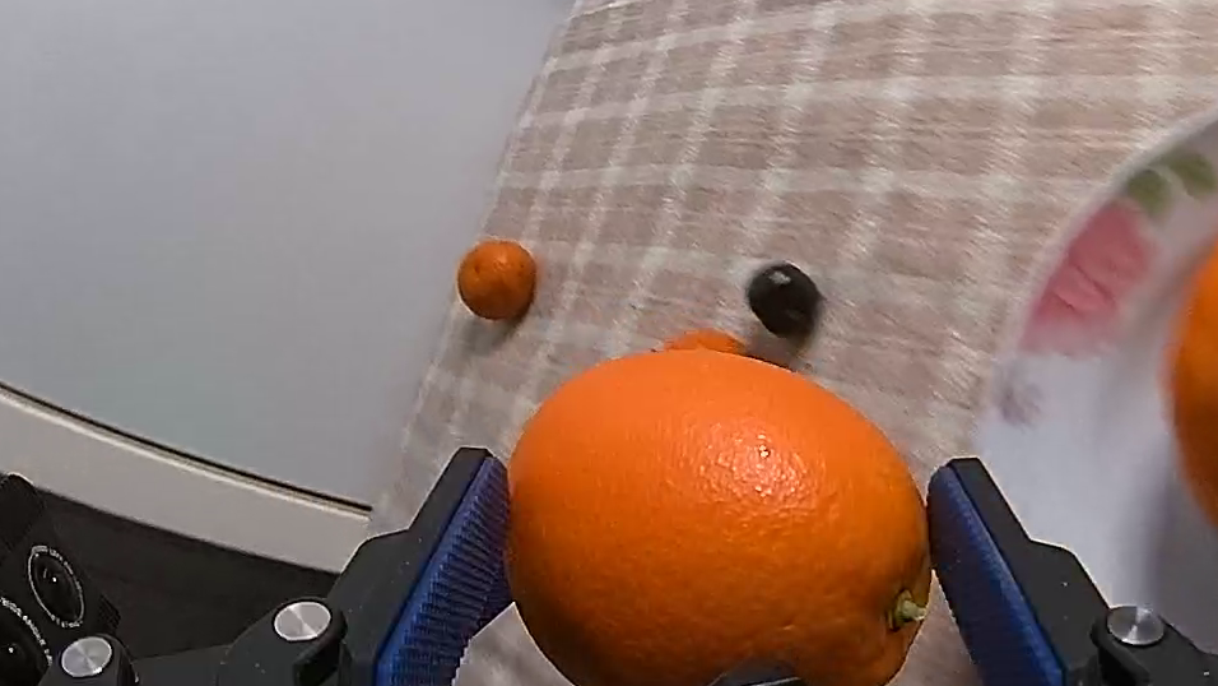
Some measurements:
Would you mind estimating how wide the small orange fruit at (496, 274) is (millimeters)? Answer: 39 millimetres
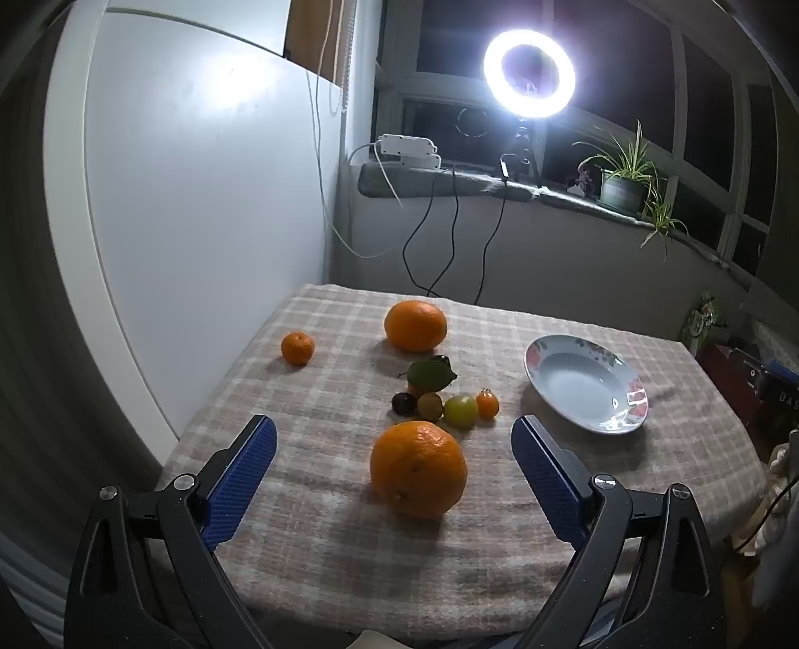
Would you mind estimating how wide the leaf at (425, 375) is (millimeters)? Answer: 33 millimetres
